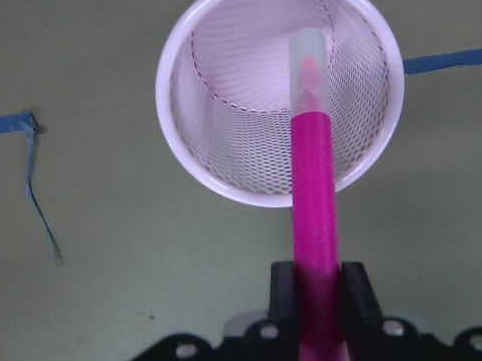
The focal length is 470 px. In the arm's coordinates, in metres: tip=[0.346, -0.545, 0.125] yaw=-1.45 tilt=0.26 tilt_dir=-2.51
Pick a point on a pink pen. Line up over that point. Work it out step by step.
Pink pen: at (322, 346)
Spot straight below the gripper: (317, 291)
Offset right in the picture ≈ -0.003 m
Offset up in the picture ≈ 0.000 m
Picture right, in the arm's axes = (cos(yaw), sin(yaw)) = (cos(-1.45), sin(-1.45)) = (0.121, -0.993)
Picture up, in the arm's axes = (-sin(yaw), cos(yaw)) = (0.993, 0.121)
Move = offset right × picture right + offset up × picture up = -0.003 × (0.121, -0.993) + 0.000 × (0.993, 0.121) = (0.000, 0.003) m
New position = tip + move = (0.346, -0.545) + (0.000, 0.003) = (0.346, -0.542) m
Distance to move = √(0.000² + 0.003²) = 0.003 m
Lined up before the move (within 0.02 m)? 0.003 < 0.02, so yes
